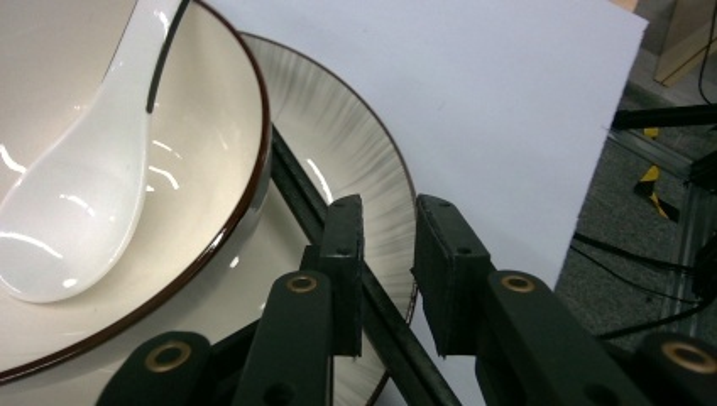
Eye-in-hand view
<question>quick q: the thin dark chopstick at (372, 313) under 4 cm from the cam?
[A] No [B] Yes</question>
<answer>A</answer>
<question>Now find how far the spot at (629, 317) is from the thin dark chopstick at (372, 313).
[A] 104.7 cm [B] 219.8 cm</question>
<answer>A</answer>
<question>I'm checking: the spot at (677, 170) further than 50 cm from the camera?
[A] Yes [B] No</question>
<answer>A</answer>
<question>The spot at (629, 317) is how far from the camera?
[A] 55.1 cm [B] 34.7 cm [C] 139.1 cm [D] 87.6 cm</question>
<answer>D</answer>
